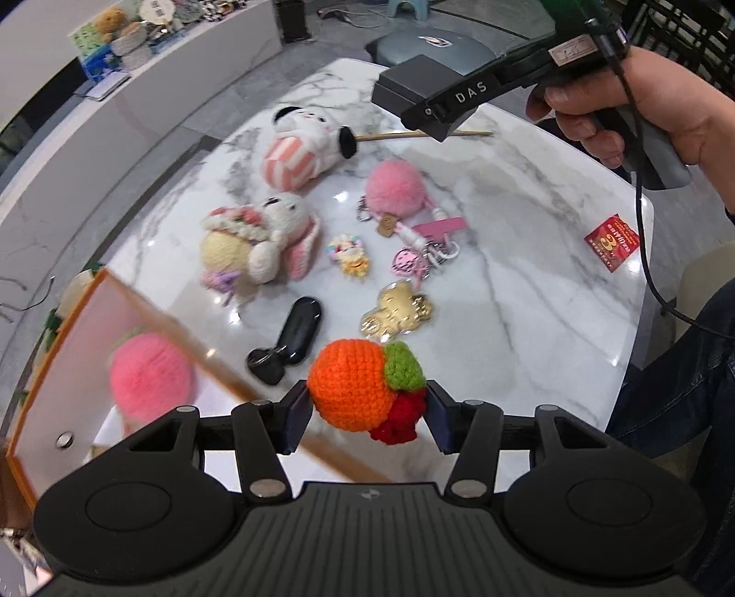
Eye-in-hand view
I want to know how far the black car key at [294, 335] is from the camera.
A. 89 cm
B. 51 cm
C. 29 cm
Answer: C
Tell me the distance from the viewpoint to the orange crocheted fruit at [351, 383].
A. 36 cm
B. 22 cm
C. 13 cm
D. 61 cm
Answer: C
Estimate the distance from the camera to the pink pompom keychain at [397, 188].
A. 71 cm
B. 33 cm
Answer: B
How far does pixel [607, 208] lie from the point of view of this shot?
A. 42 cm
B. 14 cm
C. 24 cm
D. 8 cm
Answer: A
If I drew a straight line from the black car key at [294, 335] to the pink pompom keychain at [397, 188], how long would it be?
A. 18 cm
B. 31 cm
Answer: A
